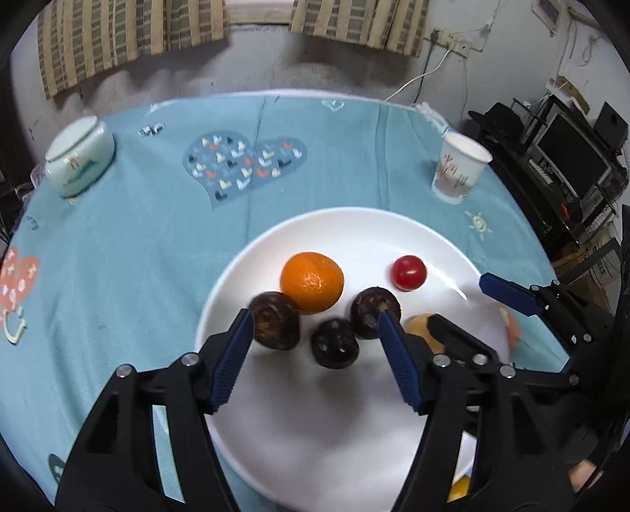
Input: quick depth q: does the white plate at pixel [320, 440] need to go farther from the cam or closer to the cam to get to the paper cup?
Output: farther
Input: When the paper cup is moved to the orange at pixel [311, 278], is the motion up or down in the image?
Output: down
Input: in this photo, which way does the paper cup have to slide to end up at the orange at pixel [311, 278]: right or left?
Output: left
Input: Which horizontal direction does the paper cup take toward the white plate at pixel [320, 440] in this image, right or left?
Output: left
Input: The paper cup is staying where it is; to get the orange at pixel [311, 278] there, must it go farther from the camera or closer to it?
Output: farther
